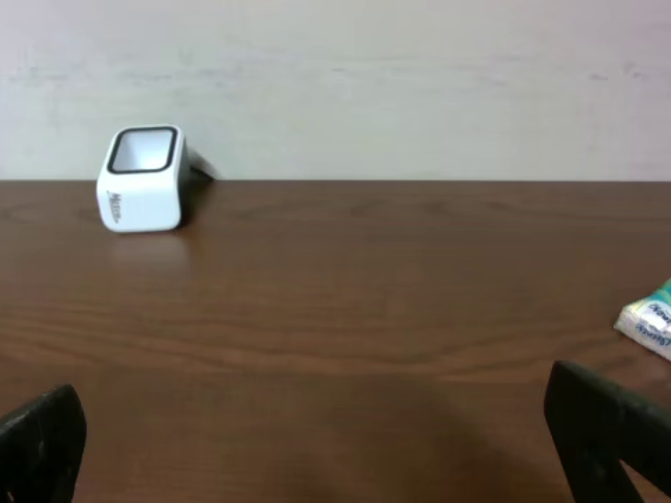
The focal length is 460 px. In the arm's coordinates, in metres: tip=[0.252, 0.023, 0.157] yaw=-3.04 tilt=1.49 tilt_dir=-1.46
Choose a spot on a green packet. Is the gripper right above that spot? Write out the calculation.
Green packet: pixel (667, 320)
Where the gripper would land: below the image
Gap right in the image ≈ 0.252 m
Gap up in the image ≈ 0.188 m
Image right, in the arm's axes = (cos(yaw), sin(yaw)) = (cos(-3.04), sin(-3.04)) = (-0.995, -0.101)
Image up, in the arm's axes = (-sin(yaw), cos(yaw)) = (0.101, -0.995)
Move = gap right × image right + gap up × image up = 0.252 × (-0.995, -0.101) + 0.188 × (0.101, -0.995) = (-0.232, -0.213) m
Target = tip + move = (0.252, 0.023) + (-0.232, -0.213) = (0.020, -0.190) m
Length of the move = √((-0.232)² + (-0.213)²) = 0.315 m
Lined up (within 0.02 m)? 0.315 ≥ 0.02, so no
